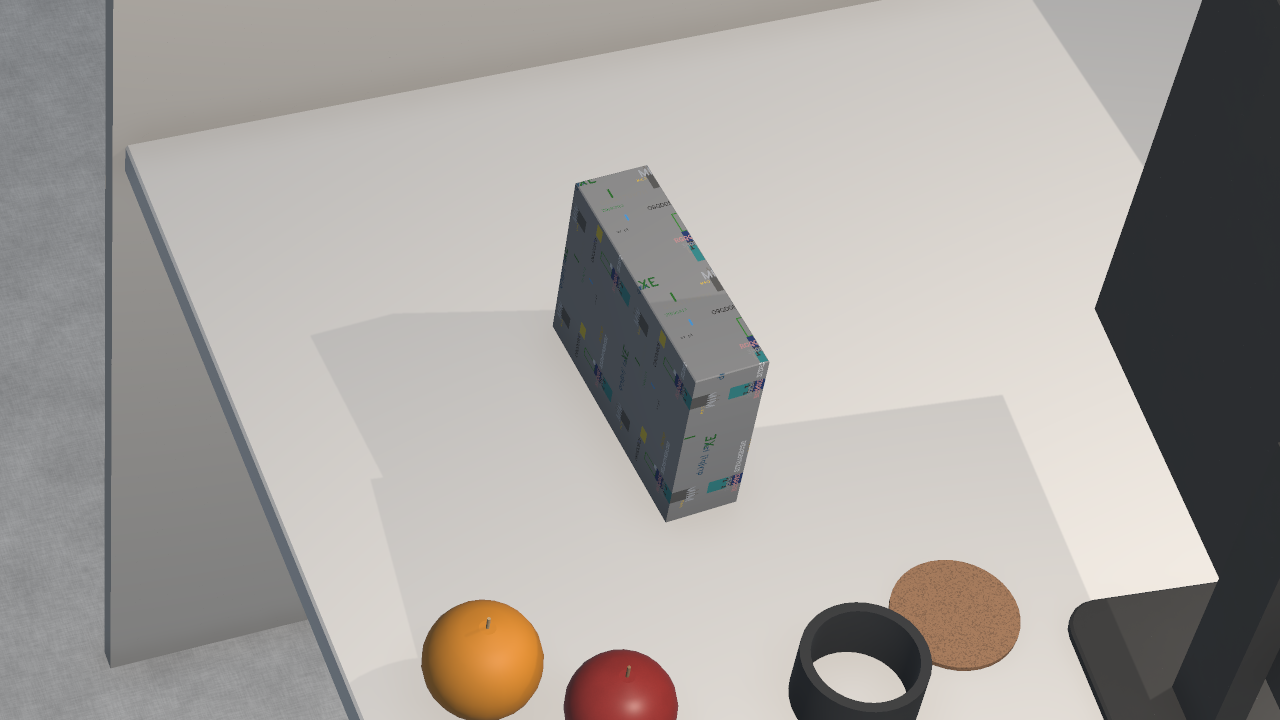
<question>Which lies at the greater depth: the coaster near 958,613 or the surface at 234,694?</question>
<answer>the surface at 234,694</answer>
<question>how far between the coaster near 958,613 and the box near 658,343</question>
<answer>0.3 meters</answer>
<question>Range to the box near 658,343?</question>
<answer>2.2 meters</answer>
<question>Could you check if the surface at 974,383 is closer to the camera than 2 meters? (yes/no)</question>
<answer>no</answer>
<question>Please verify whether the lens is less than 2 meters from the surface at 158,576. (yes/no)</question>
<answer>no</answer>
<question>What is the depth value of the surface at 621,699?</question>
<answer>2.1 meters</answer>
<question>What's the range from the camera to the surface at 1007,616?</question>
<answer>2.3 meters</answer>
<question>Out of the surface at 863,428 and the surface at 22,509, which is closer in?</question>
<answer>the surface at 863,428</answer>
